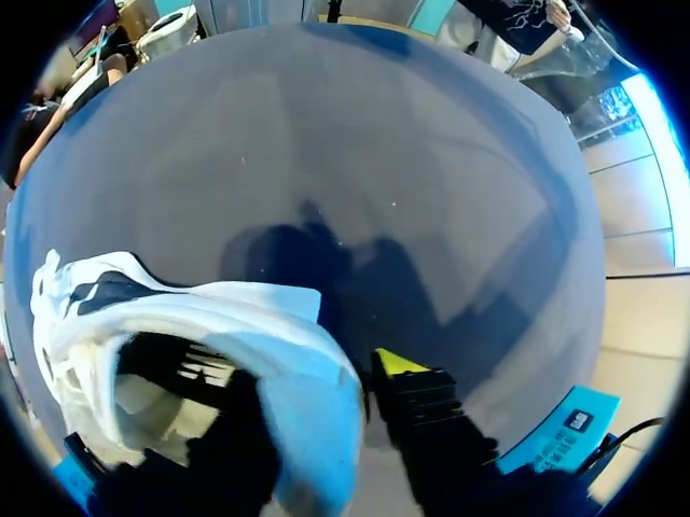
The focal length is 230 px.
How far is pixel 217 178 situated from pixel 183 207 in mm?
34

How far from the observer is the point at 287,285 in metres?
0.148

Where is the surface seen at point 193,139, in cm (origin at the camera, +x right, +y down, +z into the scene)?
(-12.5, -10.4, 13.9)

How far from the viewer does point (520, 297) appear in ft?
0.617

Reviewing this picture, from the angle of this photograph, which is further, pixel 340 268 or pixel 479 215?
pixel 479 215

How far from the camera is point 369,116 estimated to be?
0.548ft

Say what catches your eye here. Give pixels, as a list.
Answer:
- heel wall (314, 357)

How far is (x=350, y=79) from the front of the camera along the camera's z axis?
167 millimetres

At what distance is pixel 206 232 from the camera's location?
5.50 inches

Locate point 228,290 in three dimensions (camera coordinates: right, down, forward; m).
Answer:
(-0.077, 0.018, 0.139)

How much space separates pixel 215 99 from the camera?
143mm

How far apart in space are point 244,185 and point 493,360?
0.271m

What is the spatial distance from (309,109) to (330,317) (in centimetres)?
16.7

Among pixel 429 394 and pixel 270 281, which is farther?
pixel 270 281

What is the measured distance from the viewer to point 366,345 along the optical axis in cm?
15.5

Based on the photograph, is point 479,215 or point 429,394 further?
point 479,215

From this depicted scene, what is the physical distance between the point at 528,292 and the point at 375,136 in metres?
0.229

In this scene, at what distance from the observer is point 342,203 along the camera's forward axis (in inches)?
6.23
